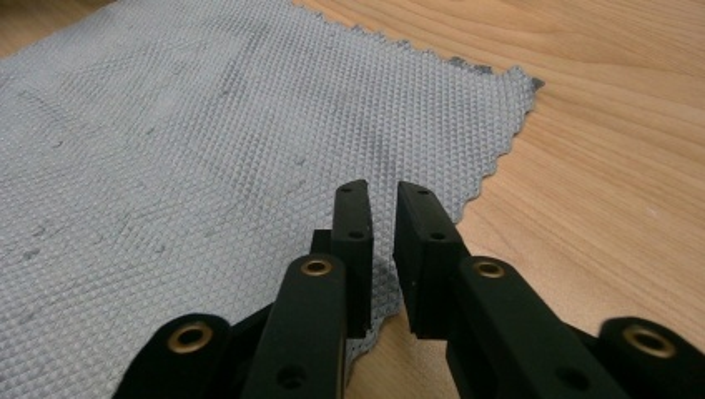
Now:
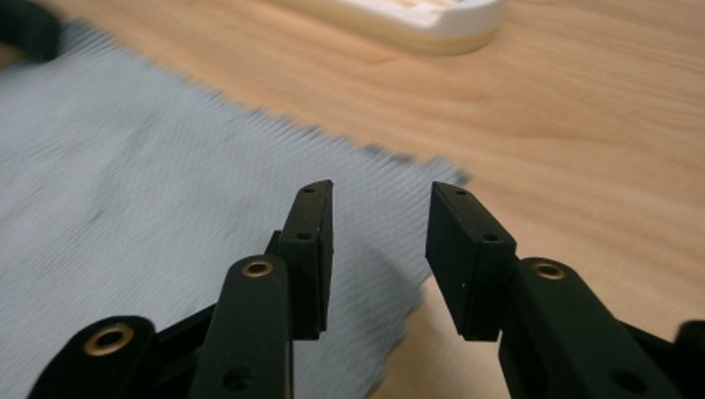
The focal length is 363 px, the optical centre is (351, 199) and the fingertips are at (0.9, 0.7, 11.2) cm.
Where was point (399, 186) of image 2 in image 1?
[481, 90]
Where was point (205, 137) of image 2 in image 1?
[312, 43]
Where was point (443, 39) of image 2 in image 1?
out of view
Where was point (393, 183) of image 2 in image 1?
[475, 88]
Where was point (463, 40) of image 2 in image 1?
out of view
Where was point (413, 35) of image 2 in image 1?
out of view
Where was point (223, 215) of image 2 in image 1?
[328, 100]
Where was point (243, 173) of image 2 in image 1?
[344, 72]
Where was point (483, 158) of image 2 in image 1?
[552, 74]
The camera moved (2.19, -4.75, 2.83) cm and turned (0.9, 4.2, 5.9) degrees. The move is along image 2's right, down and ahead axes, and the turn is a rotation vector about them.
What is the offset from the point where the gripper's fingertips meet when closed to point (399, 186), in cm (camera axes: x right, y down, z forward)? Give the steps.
Match in image 1: (481, 90)
Lens distortion: small
With the camera's turn undone = (481, 90) rotated by (-0.9, -4.2, -5.9) degrees = (440, 87)
Shift in y = 87 − 186 = -99 px
Pixels from centre = 87 − 199 = -112 px
Depth = (focal length × move down − pixels from centre × move ahead) ÷ shift = (363 × (-4.75) − (-112) × 2.83) ÷ (-99) = (-1724.25 − (-316.96)) ÷ (-99) = -1407.29 ÷ (-99) = 14.2 cm
Right of the camera = (x − centre x) × depth ÷ focal length = (399 − 351) × 14.2 ÷ 363 = 1.9 cm
Down from the camera = (y − centre y) × depth ÷ focal length = (186 − 199) × 14.2 ÷ 363 = -0.5 cm
Offset = (right, down, depth) − fingertips = (1.9, -0.5, 14.2) − (0.9, 0.7, 11.2) = (1.0, -1.2, 3.0) cm
Would closing now pinch that exact spot? no
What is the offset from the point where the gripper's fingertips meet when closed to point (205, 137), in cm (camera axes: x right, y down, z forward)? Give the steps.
Match in image 1: (312, 43)
Lens distortion: small
With the camera's turn undone = (312, 43) rotated by (-0.9, -4.2, -5.9) degrees = (269, 54)
Shift in y = 54 − 137 = -83 px
Pixels from centre = 54 − 199 = -145 px
Depth = (focal length × move down − pixels from centre × move ahead) ÷ shift = (363 × (-4.75) − (-145) × 2.83) ÷ (-83) = (-1724.25 − (-410.35)) ÷ (-83) = -1313.9 ÷ (-83) = 15.8 cm
Right of the camera = (x − centre x) × depth ÷ focal length = (205 − 351) × 15.8 ÷ 363 = -6.4 cm
Down from the camera = (y − centre y) × depth ÷ focal length = (137 − 199) × 15.8 ÷ 363 = -2.7 cm
Offset = (right, down, depth) − fingertips = (-6.4, -2.7, 15.8) − (0.9, 0.7, 11.2) = (-7.3, -3.4, 4.6) cm
Would closing now pinch that exact spot? no
